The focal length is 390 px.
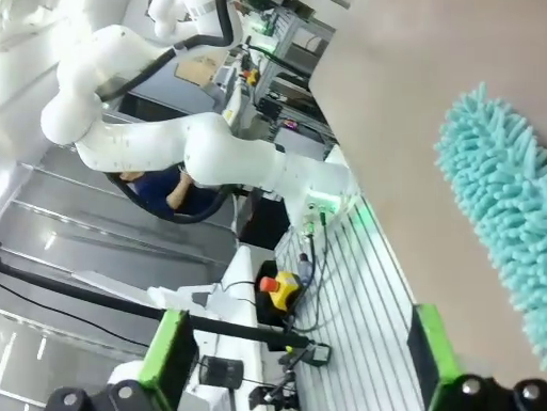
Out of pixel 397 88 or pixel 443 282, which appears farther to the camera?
pixel 397 88

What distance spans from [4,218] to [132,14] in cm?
386.4

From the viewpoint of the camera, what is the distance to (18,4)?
215.0 centimetres

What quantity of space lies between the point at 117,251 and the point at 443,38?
3781 millimetres

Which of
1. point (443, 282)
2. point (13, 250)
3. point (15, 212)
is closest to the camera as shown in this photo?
point (443, 282)

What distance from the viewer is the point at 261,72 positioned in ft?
7.123

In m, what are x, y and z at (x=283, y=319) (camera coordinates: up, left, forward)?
(-0.300, -0.024, 0.990)

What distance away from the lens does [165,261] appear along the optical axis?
395.4 cm

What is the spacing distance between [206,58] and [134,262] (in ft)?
6.925

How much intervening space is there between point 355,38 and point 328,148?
5.830 feet

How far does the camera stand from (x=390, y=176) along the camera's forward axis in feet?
1.785

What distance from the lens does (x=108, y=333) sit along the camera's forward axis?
3.120m

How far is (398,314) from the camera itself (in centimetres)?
62.6

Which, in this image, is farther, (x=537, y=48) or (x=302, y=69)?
(x=302, y=69)

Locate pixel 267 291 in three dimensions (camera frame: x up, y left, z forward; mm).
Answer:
(-230, 18, 1015)

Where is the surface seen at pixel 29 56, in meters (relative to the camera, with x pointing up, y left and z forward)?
(1.320, 2.184, 2.789)

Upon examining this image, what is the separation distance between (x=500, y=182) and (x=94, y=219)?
4.033m

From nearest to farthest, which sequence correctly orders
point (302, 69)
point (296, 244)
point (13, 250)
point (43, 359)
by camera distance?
point (296, 244) → point (302, 69) → point (43, 359) → point (13, 250)

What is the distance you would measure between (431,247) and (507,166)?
13.8 centimetres

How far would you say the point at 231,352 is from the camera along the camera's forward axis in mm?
1018

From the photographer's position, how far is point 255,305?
1.010 metres

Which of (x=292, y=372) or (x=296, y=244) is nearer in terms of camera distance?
(x=292, y=372)

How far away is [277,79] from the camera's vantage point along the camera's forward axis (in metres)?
2.537
